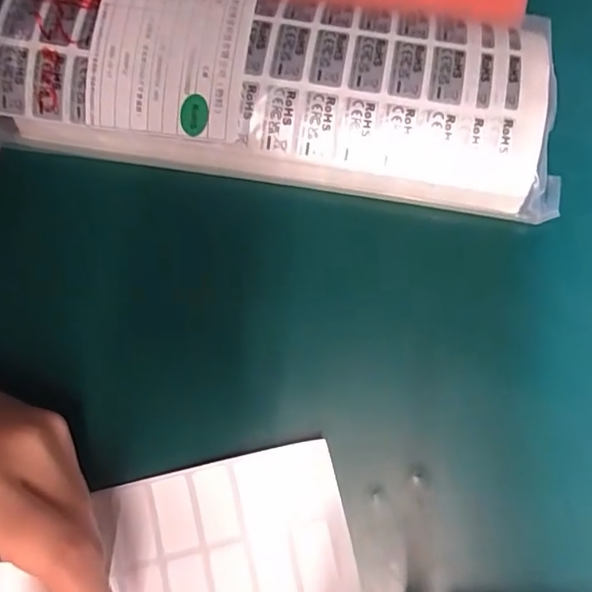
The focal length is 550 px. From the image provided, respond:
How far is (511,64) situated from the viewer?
274 mm

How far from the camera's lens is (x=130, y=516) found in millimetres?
242

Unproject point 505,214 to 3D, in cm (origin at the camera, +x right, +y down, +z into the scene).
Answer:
(10.5, -4.0, 27.9)

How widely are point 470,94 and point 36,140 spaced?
21.8cm

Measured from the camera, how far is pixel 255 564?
0.770 ft

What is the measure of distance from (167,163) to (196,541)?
186mm

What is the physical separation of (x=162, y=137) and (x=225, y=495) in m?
0.174

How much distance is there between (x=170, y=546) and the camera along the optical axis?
0.786 ft

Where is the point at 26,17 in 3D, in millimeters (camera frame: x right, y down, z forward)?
(-130, -134, 275)

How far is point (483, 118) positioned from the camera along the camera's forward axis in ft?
0.871

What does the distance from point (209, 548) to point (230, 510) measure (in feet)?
0.061

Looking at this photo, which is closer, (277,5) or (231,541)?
(231,541)

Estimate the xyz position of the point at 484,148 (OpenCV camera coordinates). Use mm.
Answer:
(90, -70, 268)

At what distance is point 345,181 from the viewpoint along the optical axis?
27.9 centimetres

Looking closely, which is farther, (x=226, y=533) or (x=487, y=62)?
(x=487, y=62)

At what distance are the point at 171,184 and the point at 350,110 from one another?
0.100 m

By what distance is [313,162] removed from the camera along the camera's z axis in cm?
27.5

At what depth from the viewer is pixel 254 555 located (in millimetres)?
236

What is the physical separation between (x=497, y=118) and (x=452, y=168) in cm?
3.0

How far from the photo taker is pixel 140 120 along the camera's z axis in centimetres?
27.2

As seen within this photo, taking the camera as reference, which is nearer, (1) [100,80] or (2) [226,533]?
(2) [226,533]
